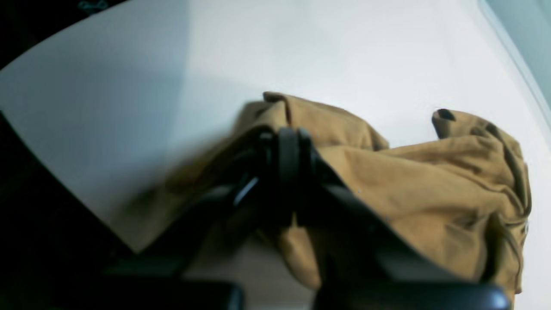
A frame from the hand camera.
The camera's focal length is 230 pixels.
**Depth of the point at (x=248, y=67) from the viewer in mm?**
252mm

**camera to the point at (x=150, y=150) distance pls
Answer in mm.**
202mm

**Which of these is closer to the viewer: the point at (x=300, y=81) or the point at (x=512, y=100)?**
The point at (x=300, y=81)

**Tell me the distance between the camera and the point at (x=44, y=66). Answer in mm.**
187mm

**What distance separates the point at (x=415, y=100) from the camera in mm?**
338mm

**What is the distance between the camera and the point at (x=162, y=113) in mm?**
212mm

